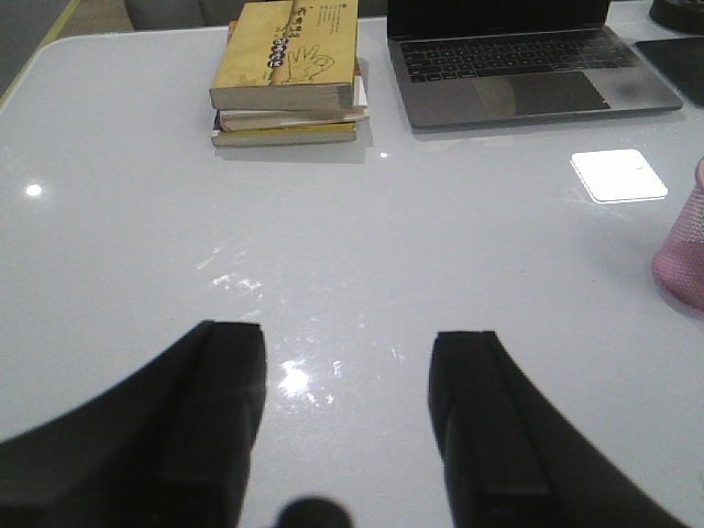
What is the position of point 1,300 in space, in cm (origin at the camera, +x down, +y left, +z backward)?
(4.9, 28.3, -43.8)

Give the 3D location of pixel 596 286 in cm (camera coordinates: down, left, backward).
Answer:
(3.7, -19.4, -43.3)

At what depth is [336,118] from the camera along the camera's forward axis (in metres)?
0.572

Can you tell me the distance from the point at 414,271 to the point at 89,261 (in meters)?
0.278

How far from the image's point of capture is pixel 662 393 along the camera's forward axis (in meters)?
0.367

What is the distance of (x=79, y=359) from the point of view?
1.300ft

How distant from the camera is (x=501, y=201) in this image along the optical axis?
0.507 meters

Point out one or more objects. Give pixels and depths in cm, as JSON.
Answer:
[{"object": "pink holder", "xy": [682, 253], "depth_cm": 41.2}]

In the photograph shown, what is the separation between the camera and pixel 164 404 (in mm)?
83

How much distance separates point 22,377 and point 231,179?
24.8 centimetres

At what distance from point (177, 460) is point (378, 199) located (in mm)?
445

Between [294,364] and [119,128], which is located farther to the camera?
[119,128]

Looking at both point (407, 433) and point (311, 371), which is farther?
point (311, 371)

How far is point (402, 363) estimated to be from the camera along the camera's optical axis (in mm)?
386

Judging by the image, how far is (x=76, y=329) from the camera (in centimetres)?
41.6

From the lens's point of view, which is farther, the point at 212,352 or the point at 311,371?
the point at 311,371

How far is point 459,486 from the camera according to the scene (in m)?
0.083

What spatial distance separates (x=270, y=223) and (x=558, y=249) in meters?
0.254
